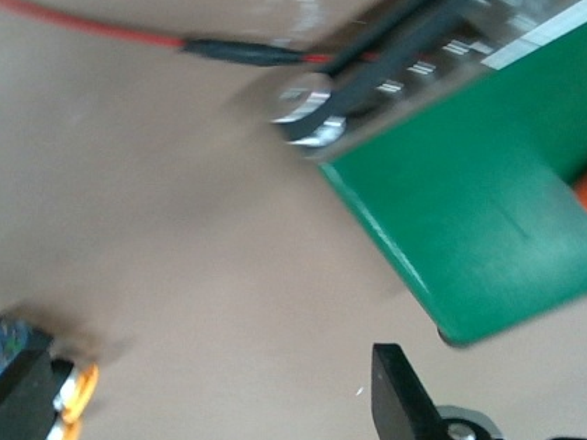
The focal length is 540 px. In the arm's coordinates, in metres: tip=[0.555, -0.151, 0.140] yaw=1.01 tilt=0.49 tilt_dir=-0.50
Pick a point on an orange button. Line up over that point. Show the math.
Orange button: pixel (70, 412)
Where the gripper would land: (218, 117)
Offset right in the image ≈ -0.109 m
Offset up in the image ≈ -0.200 m
Image right, in the arm's axes = (cos(yaw), sin(yaw)) = (cos(1.01), sin(1.01)) = (0.532, 0.847)
Image up, in the arm's axes = (-sin(yaw), cos(yaw)) = (-0.847, 0.532)
Move = offset right × image right + offset up × image up = -0.109 × (0.532, 0.847) + (-0.200) × (-0.847, 0.532) = (0.111, -0.199) m
New position = tip + move = (0.555, -0.151) + (0.111, -0.199) = (0.666, -0.350) m
Distance to move = √(0.111² + (-0.199)²) = 0.228 m
Lined up already (within 0.02 m)? 0.228 ≥ 0.02, so no
